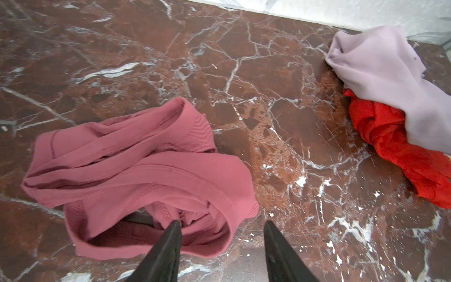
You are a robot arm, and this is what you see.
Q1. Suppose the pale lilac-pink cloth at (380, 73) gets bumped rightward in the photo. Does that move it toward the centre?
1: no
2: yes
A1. 1: no

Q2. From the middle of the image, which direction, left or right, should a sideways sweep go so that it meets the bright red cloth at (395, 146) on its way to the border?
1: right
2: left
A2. 1: right

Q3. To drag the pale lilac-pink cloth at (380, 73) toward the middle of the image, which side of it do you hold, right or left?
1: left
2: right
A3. 1: left

